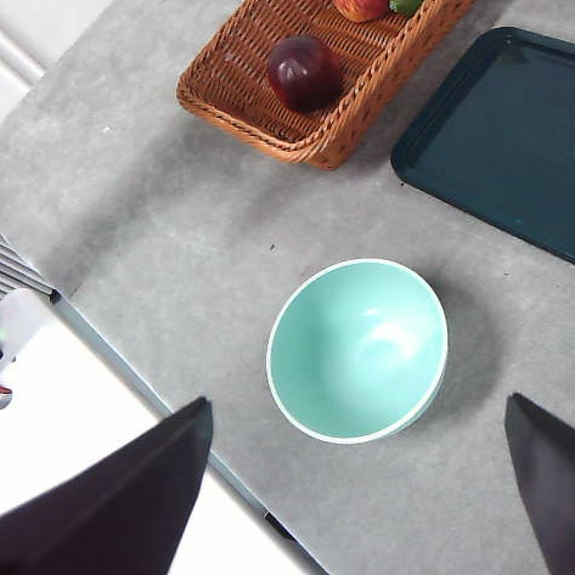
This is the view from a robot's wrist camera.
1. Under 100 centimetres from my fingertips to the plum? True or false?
true
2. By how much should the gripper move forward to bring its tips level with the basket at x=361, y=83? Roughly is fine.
about 34 centimetres
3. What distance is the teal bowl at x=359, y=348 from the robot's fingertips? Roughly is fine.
about 27 centimetres
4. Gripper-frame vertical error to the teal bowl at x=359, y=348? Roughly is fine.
down by 11 centimetres
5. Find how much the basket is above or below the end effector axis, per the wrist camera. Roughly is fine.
up by 6 centimetres
